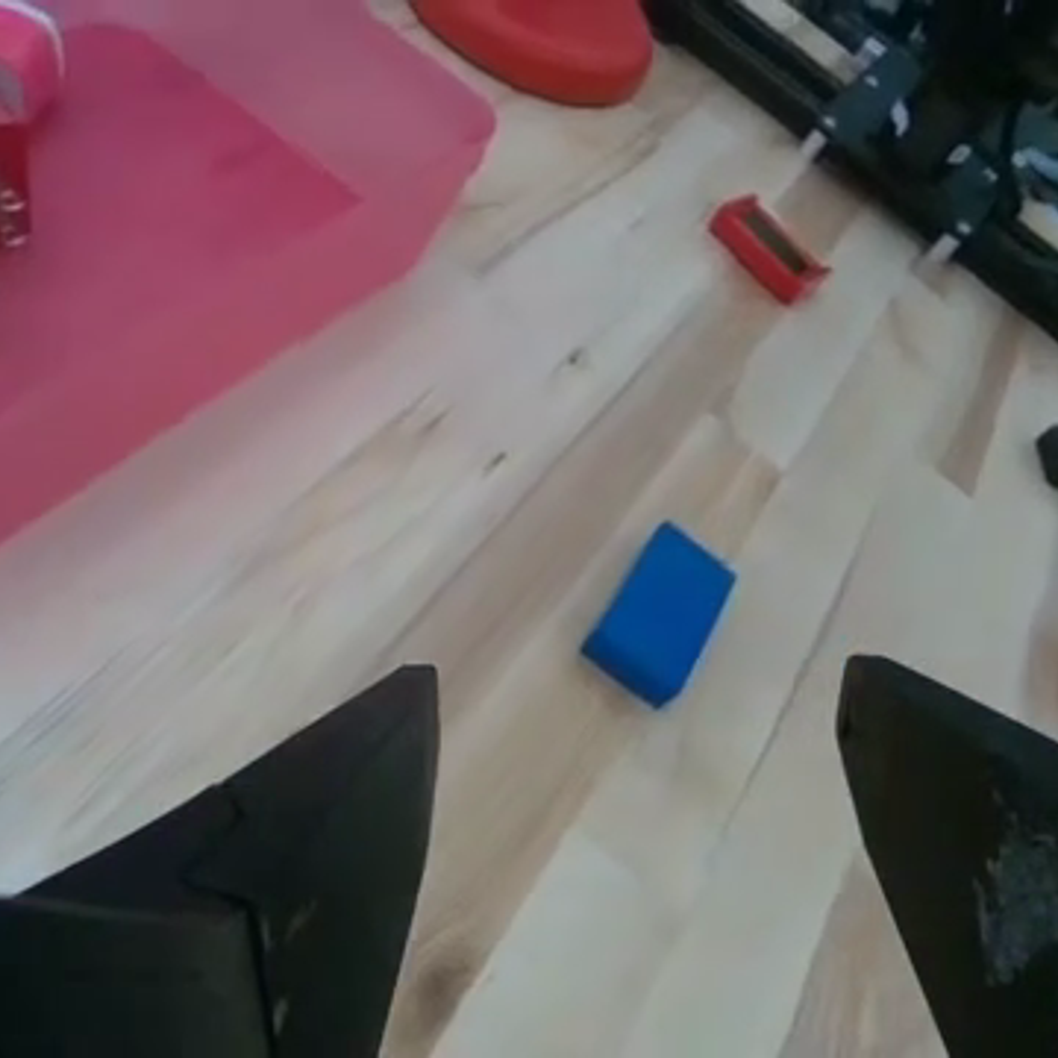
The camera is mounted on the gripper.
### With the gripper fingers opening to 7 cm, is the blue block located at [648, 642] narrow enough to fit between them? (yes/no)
yes

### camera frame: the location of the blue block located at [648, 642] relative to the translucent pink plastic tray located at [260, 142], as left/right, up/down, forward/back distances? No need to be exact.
16 cm to the right, 20 cm down, 8 cm back

